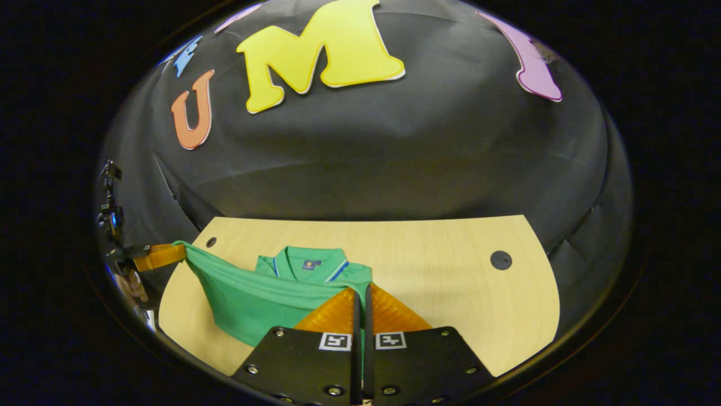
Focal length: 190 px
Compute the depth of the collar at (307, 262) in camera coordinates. 37 cm
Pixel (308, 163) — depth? 38 cm
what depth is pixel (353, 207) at 45 cm
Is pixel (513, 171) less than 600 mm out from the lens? yes
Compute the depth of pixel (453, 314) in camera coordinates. 22 cm
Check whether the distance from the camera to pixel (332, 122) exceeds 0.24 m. yes
